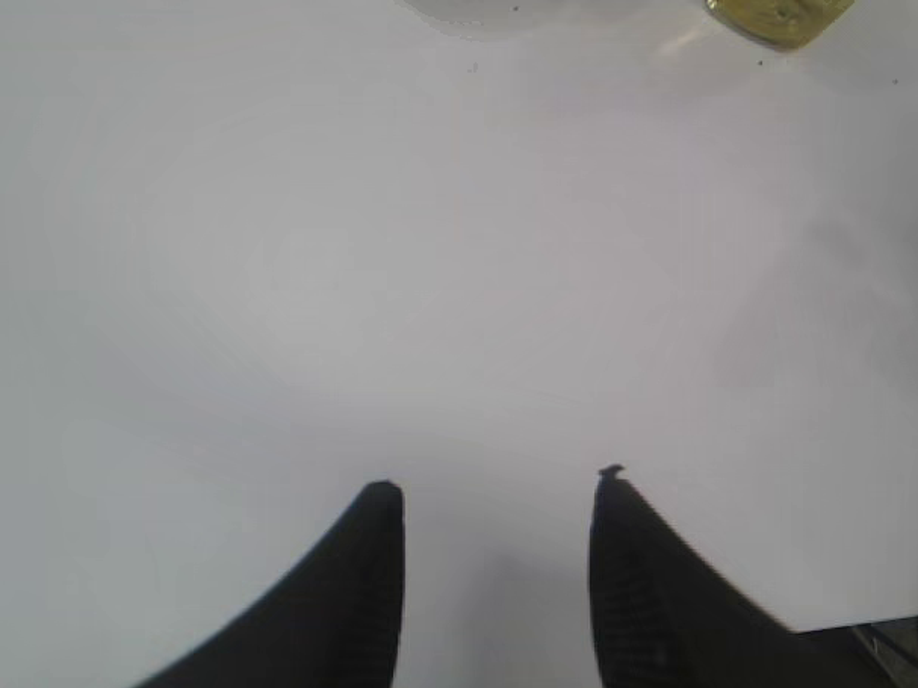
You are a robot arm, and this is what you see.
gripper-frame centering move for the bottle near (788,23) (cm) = right by 13.1, up by 8.4
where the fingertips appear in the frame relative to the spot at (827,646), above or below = above
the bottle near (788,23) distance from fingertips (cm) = 30.4
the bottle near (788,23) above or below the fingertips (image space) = above
